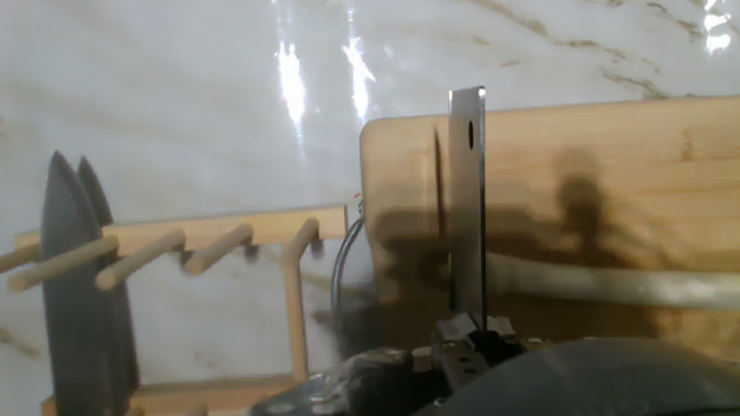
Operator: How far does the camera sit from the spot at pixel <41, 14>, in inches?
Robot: The spot at pixel <41, 14> has a depth from the camera of 13.6 inches.
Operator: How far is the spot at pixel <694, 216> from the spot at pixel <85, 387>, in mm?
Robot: The direct distance between the spot at pixel <694, 216> and the spot at pixel <85, 387> works out to 398 millimetres.
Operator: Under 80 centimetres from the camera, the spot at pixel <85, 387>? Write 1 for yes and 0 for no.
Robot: 1
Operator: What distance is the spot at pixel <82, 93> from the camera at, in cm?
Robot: Along the camera's viewing axis, the spot at pixel <82, 93> is 35.2 centimetres out.
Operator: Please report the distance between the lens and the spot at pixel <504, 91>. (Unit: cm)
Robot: Along the camera's viewing axis, the spot at pixel <504, 91> is 35.2 centimetres out.
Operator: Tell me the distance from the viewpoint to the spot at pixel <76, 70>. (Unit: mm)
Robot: From the lens, the spot at pixel <76, 70> is about 350 millimetres away.
